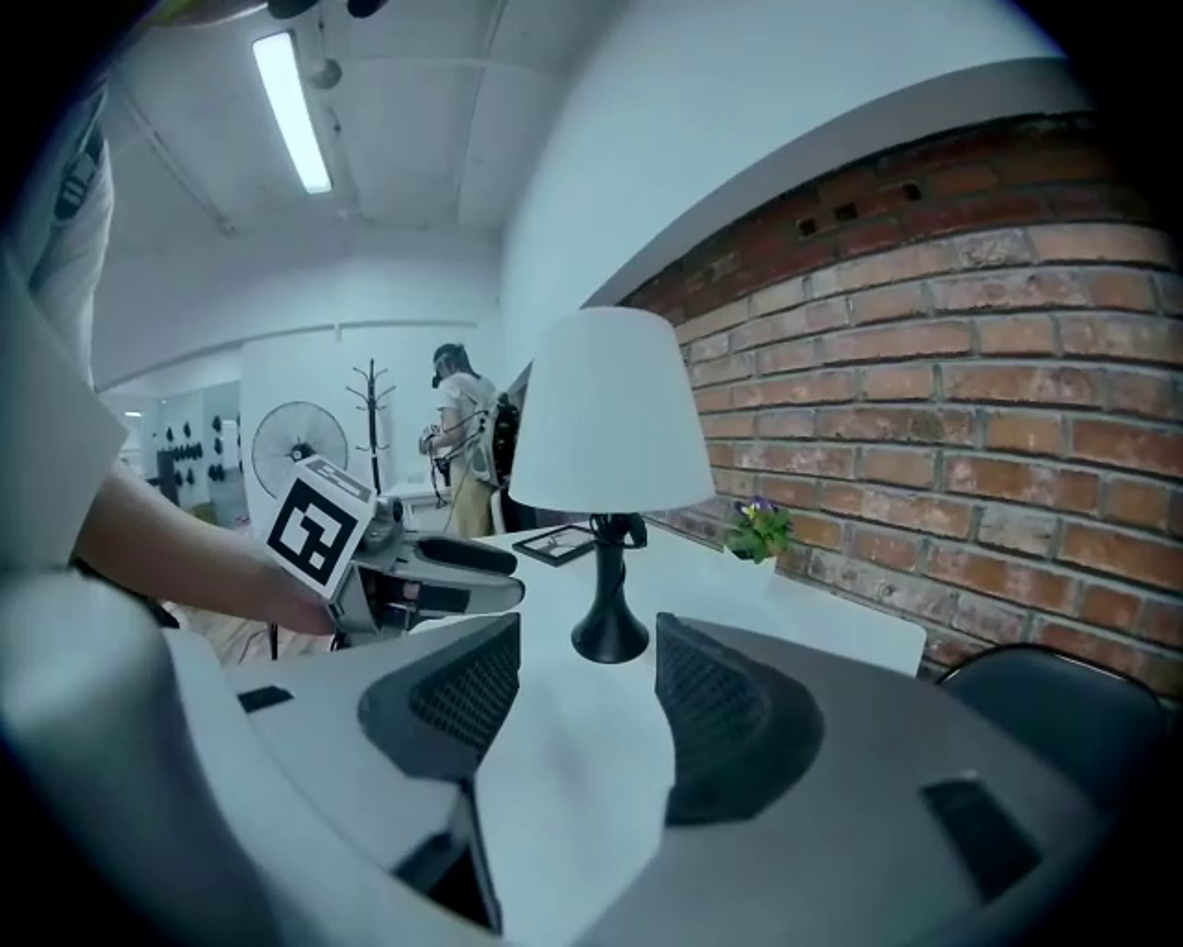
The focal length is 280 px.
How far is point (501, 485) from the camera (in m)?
1.258
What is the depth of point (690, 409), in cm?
23.7
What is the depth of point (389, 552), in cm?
17.2
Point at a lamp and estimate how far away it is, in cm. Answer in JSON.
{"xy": [607, 435], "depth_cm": 21.2}
